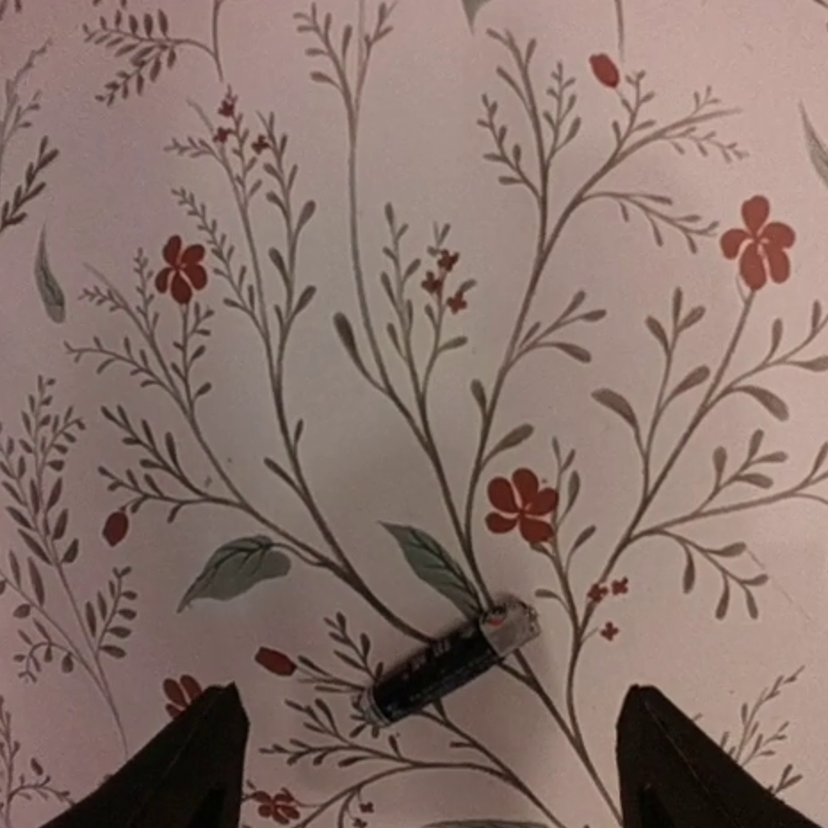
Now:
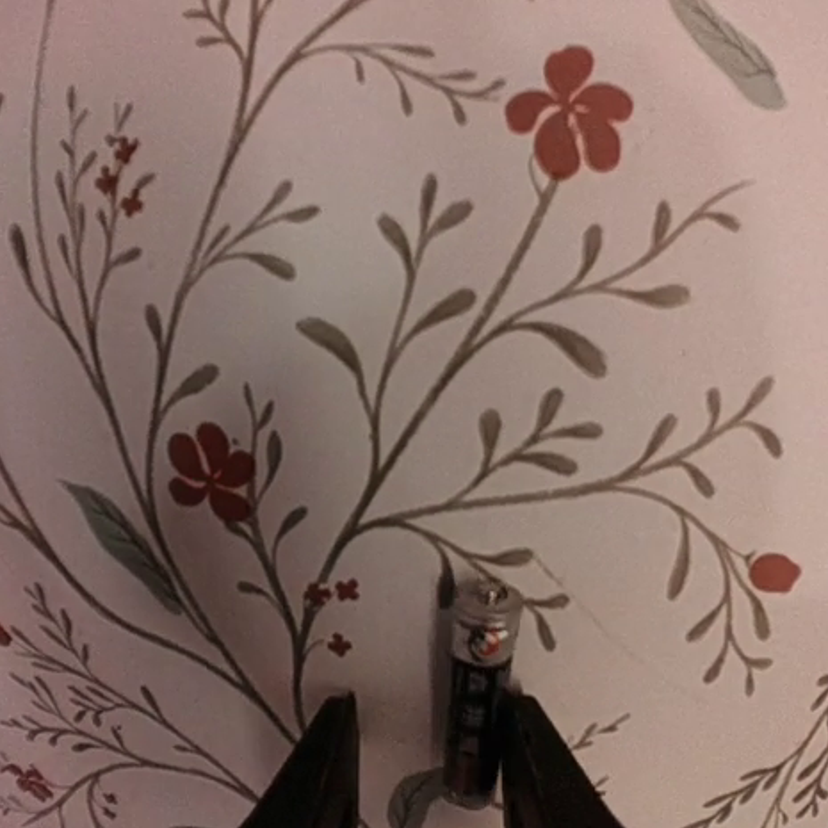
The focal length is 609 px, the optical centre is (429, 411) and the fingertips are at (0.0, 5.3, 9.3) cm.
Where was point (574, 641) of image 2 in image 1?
[770, 610]
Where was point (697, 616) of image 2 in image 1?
out of view
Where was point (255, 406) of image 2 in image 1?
[561, 454]
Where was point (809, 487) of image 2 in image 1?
out of view
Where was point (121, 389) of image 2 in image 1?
[448, 445]
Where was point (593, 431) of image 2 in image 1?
[782, 457]
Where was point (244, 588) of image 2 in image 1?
[540, 594]
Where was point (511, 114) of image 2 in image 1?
[724, 246]
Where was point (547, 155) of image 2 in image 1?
[747, 273]
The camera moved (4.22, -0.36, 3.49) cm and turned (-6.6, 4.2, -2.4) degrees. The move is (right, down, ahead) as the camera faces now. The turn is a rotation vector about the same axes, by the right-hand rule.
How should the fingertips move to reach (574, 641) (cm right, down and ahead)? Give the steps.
Same point in image 1: (770, 610)
Lens distortion: too large to triangulate
Estimated depth ≈ 9.1 cm
Right of the camera ≈ 2.3 cm
Down from the camera ≈ 3.7 cm
From the fingertips = (right, down, depth) − fingertips = (2.3, 3.7, 9.1) − (0.0, 5.3, 9.3) = (2.3, -1.6, -0.2) cm
Between the fingers? maybe
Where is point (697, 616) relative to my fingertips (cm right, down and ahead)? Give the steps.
Same point in image 1: out of view, so can't triangulate
Estimated depth ≈ 8.9 cm
Right of the camera ≈ 4.4 cm
Down from the camera ≈ 3.4 cm
From the fingertips = (right, down, depth) − fingertips = (4.4, 3.4, 8.9) − (0.0, 5.3, 9.3) = (4.4, -1.9, -0.4) cm
Between the fingers? no
